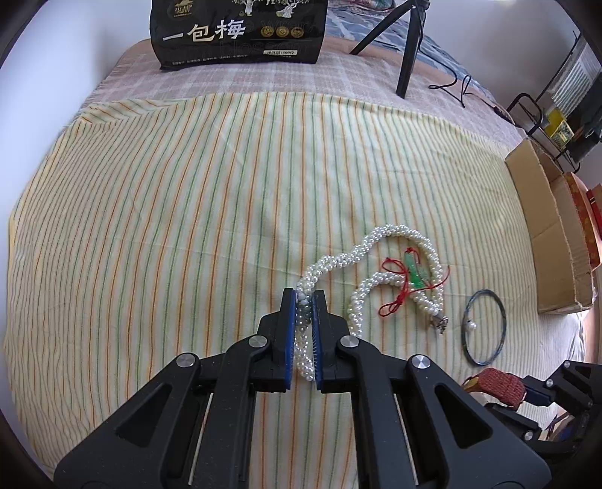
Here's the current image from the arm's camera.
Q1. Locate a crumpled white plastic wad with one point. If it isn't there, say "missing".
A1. missing

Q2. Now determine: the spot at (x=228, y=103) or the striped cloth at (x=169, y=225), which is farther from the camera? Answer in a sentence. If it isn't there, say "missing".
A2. The spot at (x=228, y=103) sits farther back.

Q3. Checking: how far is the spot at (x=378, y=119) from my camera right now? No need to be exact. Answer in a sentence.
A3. It's about 22 centimeters away.

